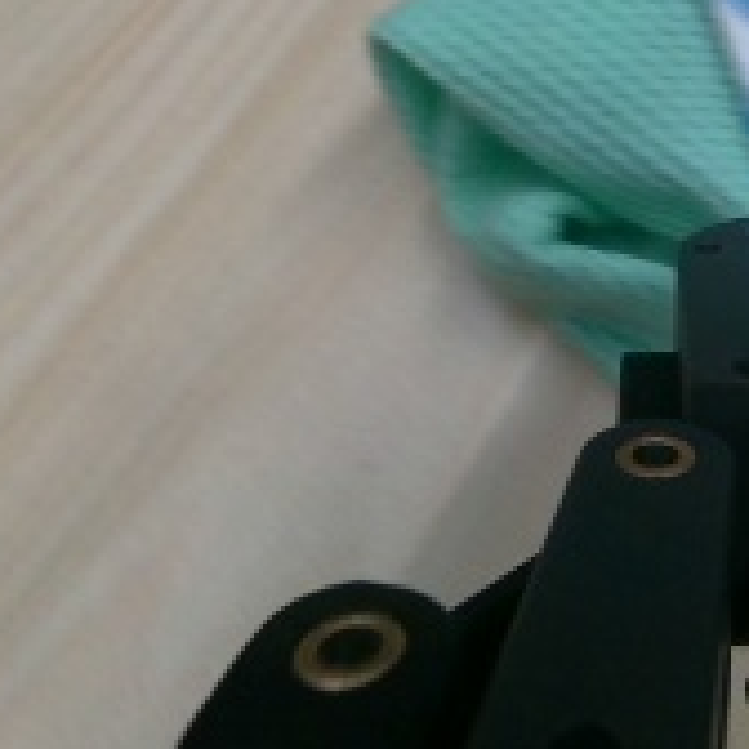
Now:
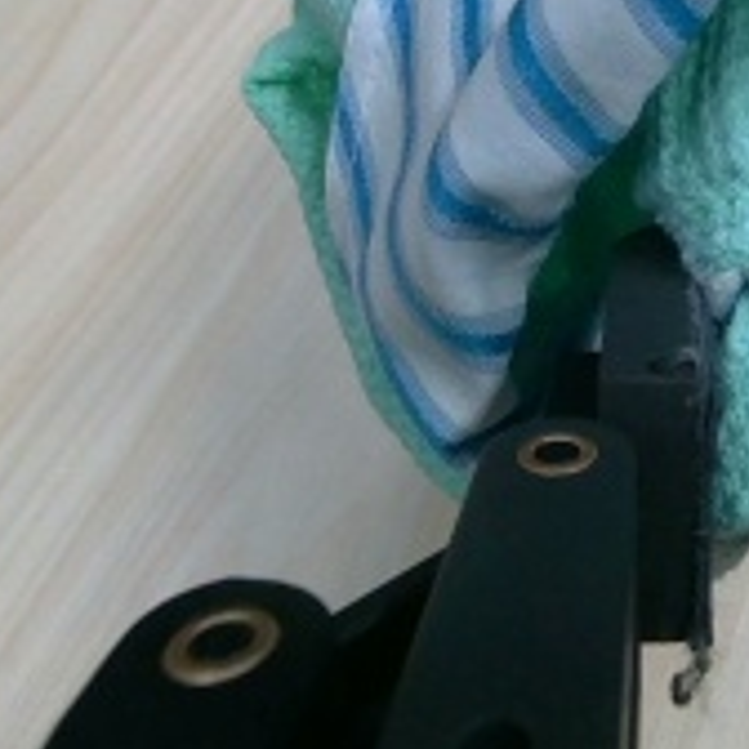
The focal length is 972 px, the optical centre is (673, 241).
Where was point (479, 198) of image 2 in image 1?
moved
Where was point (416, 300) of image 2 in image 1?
moved
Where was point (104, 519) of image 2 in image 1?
out of view
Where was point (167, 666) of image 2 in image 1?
on the gripper
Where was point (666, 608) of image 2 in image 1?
on the gripper
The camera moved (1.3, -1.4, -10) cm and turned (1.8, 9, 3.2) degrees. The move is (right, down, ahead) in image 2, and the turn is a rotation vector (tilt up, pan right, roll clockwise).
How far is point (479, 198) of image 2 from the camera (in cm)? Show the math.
In image 1: it moved, so can't triangulate
Depth ≈ 8.1 cm
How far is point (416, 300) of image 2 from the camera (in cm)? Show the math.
In image 1: it moved, so can't triangulate
Depth ≈ 9.2 cm
